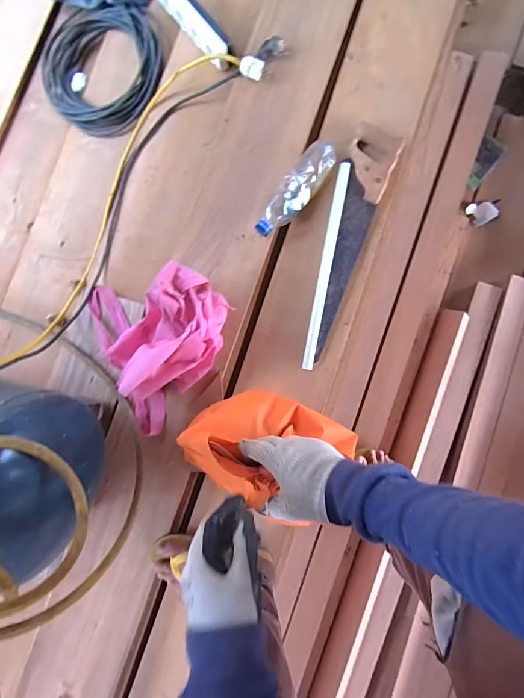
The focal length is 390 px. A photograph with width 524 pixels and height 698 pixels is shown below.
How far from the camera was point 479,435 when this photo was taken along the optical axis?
3.379ft

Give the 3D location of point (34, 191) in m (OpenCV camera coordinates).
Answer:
(-0.562, -0.390, 0.951)

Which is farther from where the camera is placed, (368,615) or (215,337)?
(368,615)

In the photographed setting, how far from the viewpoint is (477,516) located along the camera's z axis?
0.345 meters

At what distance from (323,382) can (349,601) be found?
2.219ft

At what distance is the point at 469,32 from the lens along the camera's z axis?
1157mm

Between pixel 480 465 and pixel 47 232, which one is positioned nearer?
pixel 47 232

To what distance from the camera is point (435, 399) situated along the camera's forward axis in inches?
40.42

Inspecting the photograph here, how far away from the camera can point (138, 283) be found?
2.760 ft

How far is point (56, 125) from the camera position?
3.081 ft

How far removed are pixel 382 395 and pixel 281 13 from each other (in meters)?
0.922

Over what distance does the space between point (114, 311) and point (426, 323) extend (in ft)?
2.617

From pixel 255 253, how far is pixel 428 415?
634mm

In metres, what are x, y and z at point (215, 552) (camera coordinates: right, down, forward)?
(-0.047, 0.205, 0.395)

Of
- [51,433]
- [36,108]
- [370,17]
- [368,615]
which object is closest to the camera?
[51,433]

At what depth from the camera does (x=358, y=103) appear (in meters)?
0.821

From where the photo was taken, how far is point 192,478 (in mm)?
811

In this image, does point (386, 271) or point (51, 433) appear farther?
point (386, 271)

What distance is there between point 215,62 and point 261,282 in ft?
1.710

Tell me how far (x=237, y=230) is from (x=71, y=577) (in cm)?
77.6

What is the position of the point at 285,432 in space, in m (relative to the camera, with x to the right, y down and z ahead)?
(0.037, 0.134, 0.621)

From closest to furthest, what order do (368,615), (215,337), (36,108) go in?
(215,337)
(36,108)
(368,615)

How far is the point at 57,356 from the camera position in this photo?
32.81 inches
